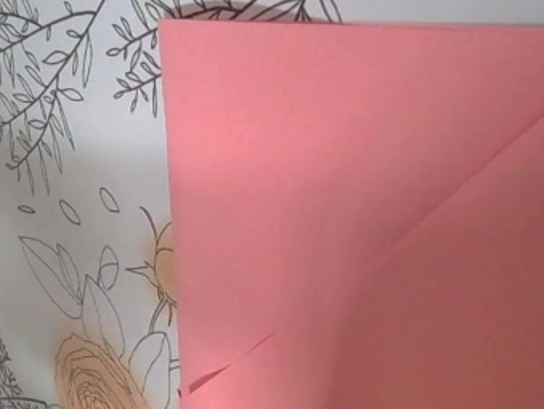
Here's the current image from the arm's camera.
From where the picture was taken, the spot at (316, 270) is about 3.3 inches away.
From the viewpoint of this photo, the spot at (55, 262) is 5.4 inches away.
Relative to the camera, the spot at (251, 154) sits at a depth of 3.4 inches.
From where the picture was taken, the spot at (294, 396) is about 3.6 inches away.
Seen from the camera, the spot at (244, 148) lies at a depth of 3.5 inches.
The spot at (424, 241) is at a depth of 2.8 inches.
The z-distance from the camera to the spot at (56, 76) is 4.7 inches.
